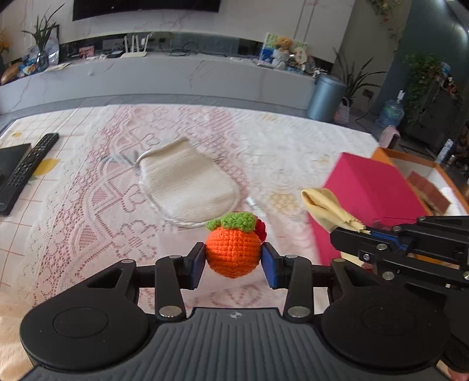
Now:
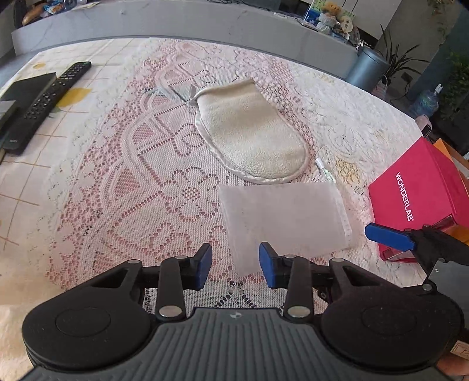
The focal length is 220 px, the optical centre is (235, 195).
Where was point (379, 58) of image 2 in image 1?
[335, 82]
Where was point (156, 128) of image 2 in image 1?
[109, 191]
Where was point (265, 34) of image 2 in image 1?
[224, 81]
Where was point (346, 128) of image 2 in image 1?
[284, 162]
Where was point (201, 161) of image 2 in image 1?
[143, 215]
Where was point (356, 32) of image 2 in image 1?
[311, 61]
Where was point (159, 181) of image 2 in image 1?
[111, 234]
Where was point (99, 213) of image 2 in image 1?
[68, 261]
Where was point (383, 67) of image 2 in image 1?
[341, 89]
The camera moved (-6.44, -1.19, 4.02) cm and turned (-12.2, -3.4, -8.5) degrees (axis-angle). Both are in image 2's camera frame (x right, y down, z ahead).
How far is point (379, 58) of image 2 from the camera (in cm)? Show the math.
Same point in image 1: (335, 82)
Lens distortion: too large to triangulate
Depth by eye ~ 109.4 cm
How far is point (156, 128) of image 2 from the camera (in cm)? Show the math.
Same point in image 1: (109, 191)
Lens distortion: too large to triangulate
Depth by eye ~ 23.7 cm
